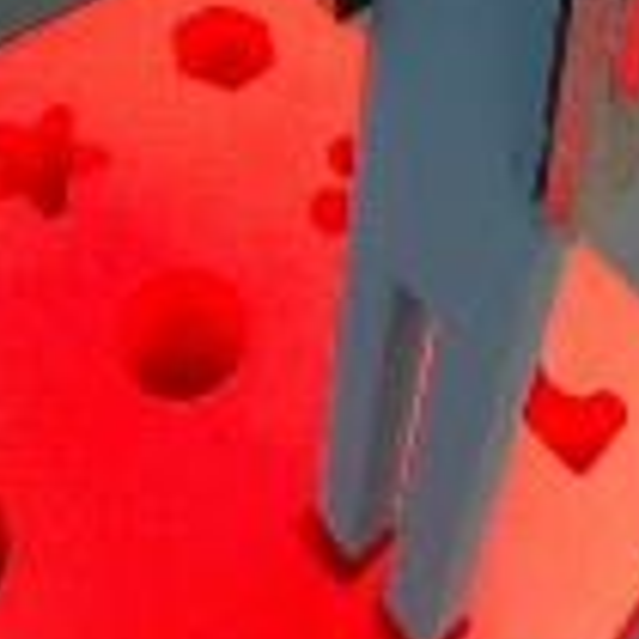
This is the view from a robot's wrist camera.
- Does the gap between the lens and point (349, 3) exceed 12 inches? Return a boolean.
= false
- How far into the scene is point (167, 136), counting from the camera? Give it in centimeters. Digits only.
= 29.8
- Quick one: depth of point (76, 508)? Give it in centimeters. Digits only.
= 23.2
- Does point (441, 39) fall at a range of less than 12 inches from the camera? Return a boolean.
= true
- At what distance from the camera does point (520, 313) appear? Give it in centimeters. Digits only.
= 14.9
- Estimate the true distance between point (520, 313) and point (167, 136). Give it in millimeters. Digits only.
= 173
